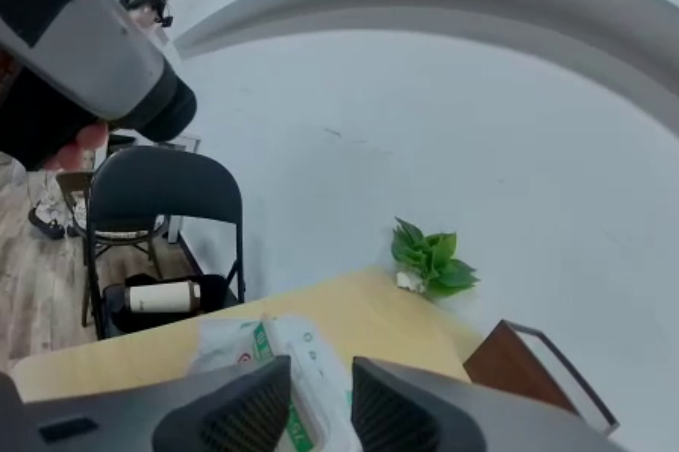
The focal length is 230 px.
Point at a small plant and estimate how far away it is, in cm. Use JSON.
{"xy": [431, 255], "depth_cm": 42.9}
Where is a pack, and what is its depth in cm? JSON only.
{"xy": [232, 342], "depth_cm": 17.7}
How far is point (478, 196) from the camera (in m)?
0.424
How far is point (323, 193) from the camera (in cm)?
67.7
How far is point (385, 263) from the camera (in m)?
0.563
